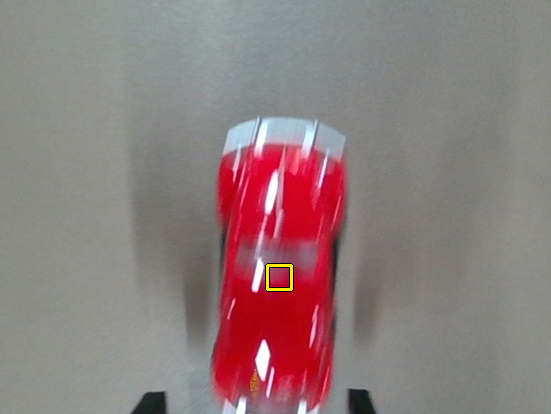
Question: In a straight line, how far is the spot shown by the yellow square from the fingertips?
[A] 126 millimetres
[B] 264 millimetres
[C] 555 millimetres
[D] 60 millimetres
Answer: D

